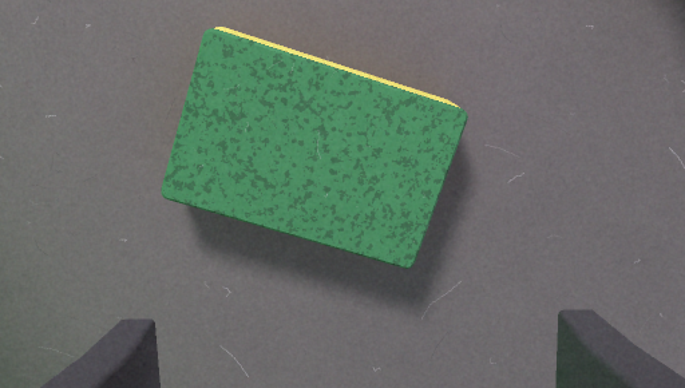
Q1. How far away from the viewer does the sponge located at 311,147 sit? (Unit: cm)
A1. From the lens, the sponge located at 311,147 is about 25.4 cm away.

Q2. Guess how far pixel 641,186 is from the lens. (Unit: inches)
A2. The camera sees pixel 641,186 at a depth of 11.7 in.

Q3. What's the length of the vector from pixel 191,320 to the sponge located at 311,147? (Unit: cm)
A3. Taking depth into account, pixel 191,320 and the sponge located at 311,147 are 10.4 cm apart.

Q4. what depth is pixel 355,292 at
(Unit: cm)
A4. Pixel 355,292 appears at a camera distance of 30.4 cm.

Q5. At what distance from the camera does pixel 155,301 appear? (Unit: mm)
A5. In this image, the depth of pixel 155,301 is roughly 300 mm.

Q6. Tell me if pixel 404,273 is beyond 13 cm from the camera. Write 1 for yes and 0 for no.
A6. 1

